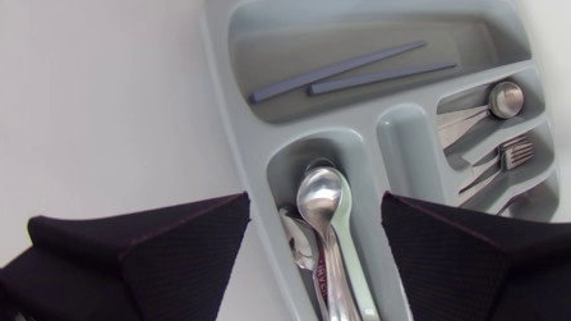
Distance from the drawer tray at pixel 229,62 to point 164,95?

49 mm

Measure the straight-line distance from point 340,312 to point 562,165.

Around 633 mm.

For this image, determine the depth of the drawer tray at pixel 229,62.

About 140 mm.

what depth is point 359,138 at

About 157 mm from the camera.

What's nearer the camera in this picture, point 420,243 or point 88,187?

I'd say point 420,243.

